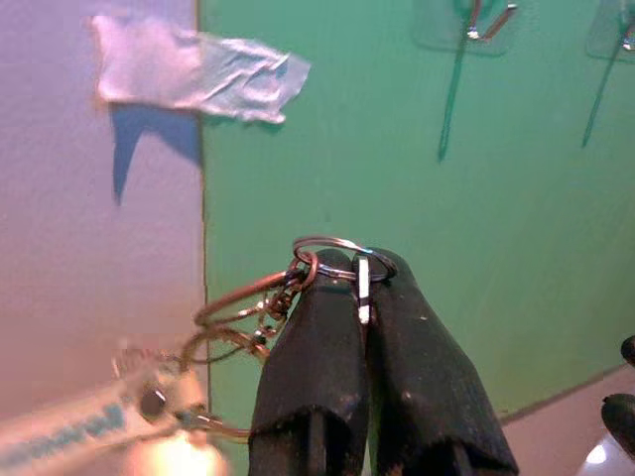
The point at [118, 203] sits 14.2 centimeters from the camera.
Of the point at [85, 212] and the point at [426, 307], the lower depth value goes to the point at [426, 307].
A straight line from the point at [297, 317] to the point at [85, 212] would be 10.5 centimeters long.
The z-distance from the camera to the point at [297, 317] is 7.2 centimeters.
